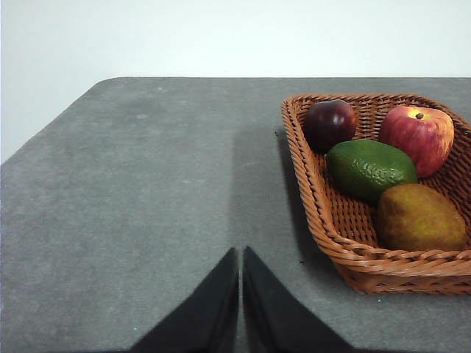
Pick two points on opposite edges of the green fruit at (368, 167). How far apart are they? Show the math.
Real size ≈ 6.7 cm
Endpoints: (335, 184), (402, 151)
Size in the image = √((402 − 335)² + (184 − 151)²) = 75 px
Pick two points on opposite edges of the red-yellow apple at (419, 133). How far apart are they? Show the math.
Real size ≈ 7.2 cm
Endpoints: (392, 108), (447, 158)
Size in the image = √((447 − 392)² + (158 − 108)²) = 74 px
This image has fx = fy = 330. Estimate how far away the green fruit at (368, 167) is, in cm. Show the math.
Depth = focal length × real size ÷ size in the image = 330 × 6.7 ÷ 75 = 29.5 cm
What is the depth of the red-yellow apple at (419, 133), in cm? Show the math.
Depth = focal length × real size ÷ size in the image = 330 × 7.2 ÷ 74 = 32.1 cm
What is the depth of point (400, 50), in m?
0.690
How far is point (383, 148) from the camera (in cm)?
31.3
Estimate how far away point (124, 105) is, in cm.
57.1
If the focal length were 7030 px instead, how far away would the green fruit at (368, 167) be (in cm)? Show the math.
Depth = focal length × real size ÷ size in the image = 7030 × 6.7 ÷ 75 = 628.0 cm
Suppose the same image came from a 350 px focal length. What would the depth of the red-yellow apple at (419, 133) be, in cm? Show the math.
Depth = focal length × real size ÷ size in the image = 350 × 7.2 ÷ 74 = 34.1 cm
